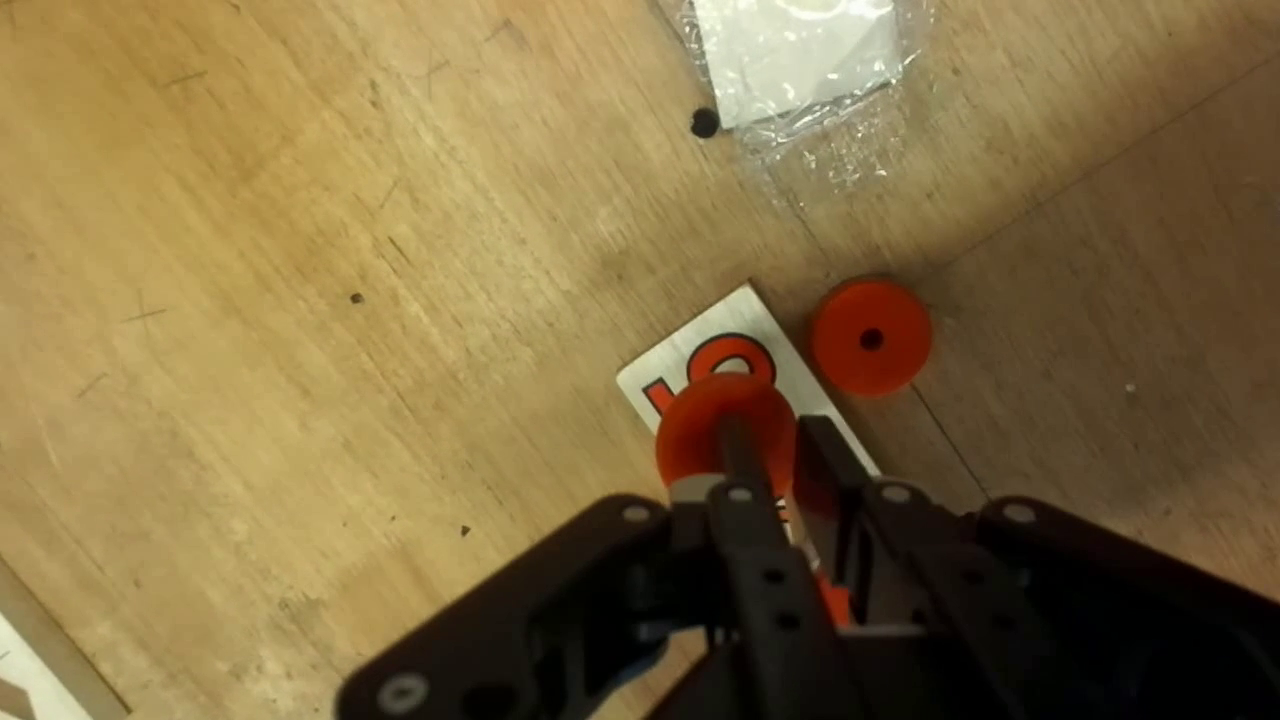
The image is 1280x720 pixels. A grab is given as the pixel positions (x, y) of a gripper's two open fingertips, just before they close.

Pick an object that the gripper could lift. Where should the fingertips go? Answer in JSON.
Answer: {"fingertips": [[799, 393], [942, 271]]}

